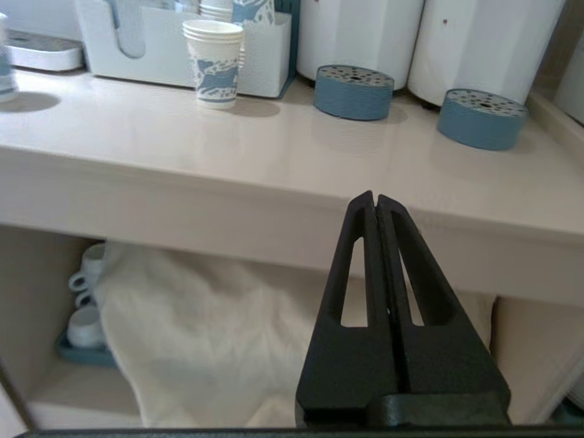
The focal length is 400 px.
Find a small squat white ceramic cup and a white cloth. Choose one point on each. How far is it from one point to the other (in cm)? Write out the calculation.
Small squat white ceramic cup: pixel (85, 327), depth: about 70.5 cm
White cloth: pixel (209, 317), depth: about 66.9 cm
Difference across the image: about 23.7 cm
Depth difference = 70.5 - 66.9 = 3.6 cm
Distance = sqrt(difference across the image^2 + depth difference^2) = sqrt(23.7^2 + 3.6^2) = 24.0 cm
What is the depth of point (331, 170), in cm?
43.4
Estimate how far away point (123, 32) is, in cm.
54.3
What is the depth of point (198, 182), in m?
0.389
